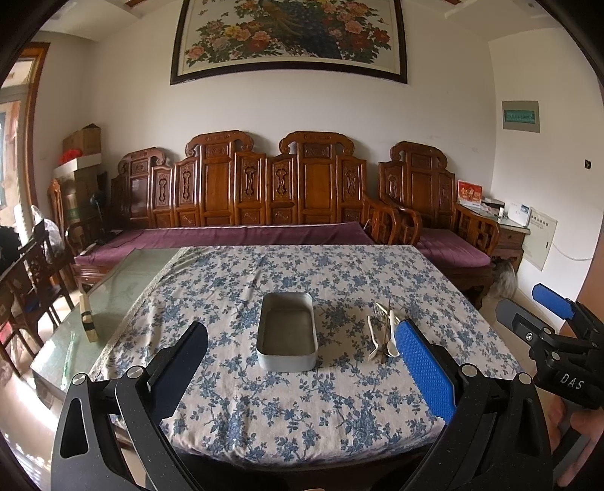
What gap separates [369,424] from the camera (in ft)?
1.028

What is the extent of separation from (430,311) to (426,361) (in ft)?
2.002

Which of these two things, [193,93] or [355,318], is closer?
[355,318]

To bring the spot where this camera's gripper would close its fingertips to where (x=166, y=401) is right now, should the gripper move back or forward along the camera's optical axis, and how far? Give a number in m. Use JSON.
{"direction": "back", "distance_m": 0.065}

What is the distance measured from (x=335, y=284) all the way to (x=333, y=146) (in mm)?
1134

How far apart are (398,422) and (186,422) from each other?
1.232 feet

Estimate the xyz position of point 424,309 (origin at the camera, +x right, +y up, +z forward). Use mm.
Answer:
(358, -151, 598)

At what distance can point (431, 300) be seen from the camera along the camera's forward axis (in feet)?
2.071

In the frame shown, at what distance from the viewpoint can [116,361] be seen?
378 mm

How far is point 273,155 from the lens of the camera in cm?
151.8

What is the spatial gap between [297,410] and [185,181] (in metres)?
1.646

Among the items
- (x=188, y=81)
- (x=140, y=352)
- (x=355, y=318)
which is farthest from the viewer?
(x=188, y=81)

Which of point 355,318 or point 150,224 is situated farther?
point 150,224

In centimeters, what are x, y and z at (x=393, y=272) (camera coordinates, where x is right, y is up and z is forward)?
(32.9, -5.4, 78.8)

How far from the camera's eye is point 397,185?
1.546 metres

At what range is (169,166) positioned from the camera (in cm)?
145.9

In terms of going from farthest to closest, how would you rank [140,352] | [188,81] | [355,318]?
[188,81]
[355,318]
[140,352]

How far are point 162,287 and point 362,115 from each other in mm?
1614

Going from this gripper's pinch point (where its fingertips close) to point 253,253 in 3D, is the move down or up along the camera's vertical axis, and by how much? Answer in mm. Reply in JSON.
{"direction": "up", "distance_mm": 47}

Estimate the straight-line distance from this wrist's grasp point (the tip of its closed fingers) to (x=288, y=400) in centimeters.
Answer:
32.7

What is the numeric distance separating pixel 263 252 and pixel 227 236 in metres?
0.554

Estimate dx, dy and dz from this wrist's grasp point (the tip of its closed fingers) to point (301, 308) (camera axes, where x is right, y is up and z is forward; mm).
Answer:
(0, -100, 466)

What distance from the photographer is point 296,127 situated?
144.3cm

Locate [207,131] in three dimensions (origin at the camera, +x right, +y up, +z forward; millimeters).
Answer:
(-687, 914, 1416)

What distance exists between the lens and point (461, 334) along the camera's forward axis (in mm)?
489

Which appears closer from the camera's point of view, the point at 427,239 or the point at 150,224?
the point at 427,239

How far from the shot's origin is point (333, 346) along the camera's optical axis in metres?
0.490
